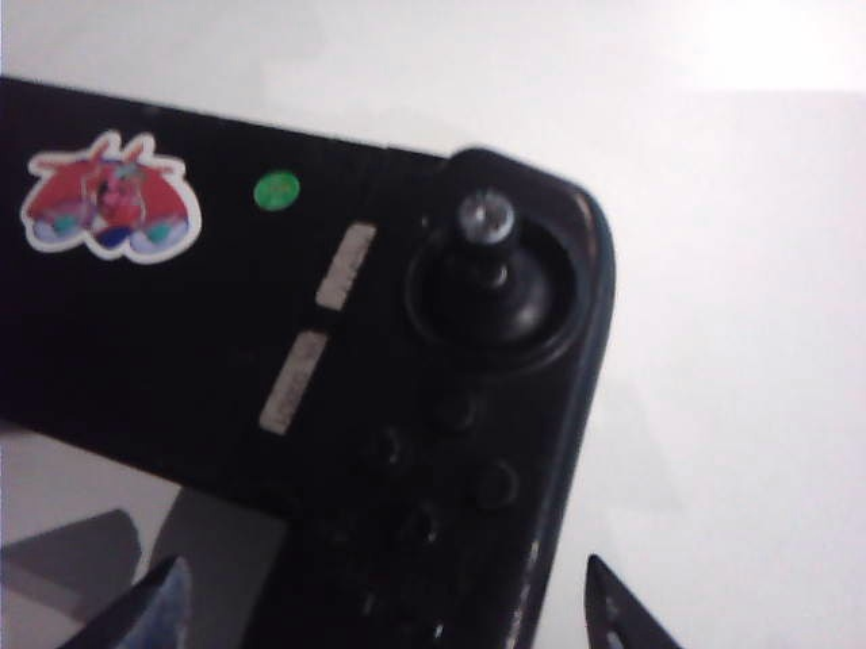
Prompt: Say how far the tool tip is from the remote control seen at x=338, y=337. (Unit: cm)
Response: That's about 3.8 centimeters.

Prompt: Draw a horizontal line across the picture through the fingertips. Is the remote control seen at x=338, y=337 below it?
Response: No.

